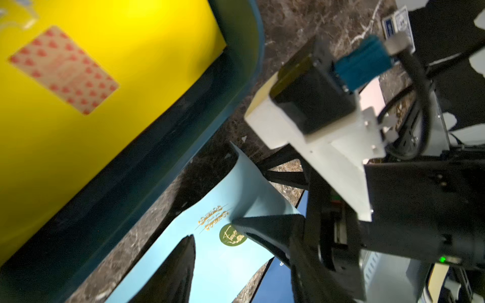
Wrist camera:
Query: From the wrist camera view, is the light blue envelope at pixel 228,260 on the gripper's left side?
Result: yes
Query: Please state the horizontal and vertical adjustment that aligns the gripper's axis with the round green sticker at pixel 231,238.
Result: left: 0.8cm; down: 7.8cm
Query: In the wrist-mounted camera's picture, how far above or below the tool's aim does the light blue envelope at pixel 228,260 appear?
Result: down: 10.4cm
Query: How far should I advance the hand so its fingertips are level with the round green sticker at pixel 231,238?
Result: approximately 6.1cm
